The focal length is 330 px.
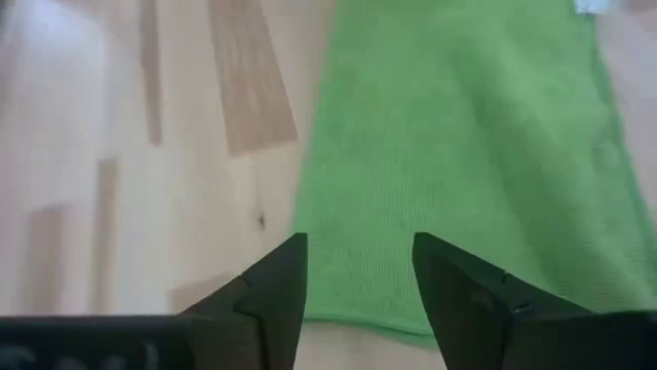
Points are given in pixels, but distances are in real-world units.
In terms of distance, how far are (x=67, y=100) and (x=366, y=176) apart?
23.3 centimetres

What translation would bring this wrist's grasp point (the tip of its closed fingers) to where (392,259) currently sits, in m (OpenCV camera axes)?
(0.023, 0.020, 0.066)

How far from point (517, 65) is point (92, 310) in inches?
11.97

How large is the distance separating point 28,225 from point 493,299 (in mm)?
255

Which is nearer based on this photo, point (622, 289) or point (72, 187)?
point (622, 289)

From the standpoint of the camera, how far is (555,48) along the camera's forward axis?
237 millimetres

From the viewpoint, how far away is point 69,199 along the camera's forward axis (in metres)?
0.21

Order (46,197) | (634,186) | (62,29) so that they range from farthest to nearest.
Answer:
(62,29) > (46,197) > (634,186)

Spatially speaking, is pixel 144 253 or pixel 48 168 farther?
pixel 48 168

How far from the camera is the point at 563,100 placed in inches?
8.50

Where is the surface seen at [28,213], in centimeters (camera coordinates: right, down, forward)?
(-18.8, 1.7, 20.5)

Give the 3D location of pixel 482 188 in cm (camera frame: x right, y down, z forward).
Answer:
(8.8, 0.1, 19.1)

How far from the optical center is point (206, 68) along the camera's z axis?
25.3 centimetres

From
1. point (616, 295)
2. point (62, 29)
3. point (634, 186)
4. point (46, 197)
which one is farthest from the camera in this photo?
point (62, 29)

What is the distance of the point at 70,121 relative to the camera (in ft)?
0.78

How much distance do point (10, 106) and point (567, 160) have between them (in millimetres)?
389

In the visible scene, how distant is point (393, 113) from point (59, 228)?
0.22 metres

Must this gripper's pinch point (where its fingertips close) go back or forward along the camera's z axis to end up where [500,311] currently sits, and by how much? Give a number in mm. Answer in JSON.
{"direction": "back", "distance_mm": 48}

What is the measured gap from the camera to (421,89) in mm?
228

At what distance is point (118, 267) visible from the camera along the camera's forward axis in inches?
7.26

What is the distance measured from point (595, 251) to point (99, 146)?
306mm

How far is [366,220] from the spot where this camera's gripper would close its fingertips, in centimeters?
7.8

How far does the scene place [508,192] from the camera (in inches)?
7.41

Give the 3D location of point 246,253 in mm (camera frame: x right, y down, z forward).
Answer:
(-45, 37, 183)

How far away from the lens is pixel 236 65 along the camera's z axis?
9.95 inches

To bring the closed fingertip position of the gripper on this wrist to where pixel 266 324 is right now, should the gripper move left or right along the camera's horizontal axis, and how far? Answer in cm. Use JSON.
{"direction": "left", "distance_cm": 2.2}

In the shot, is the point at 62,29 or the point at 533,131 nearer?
the point at 533,131
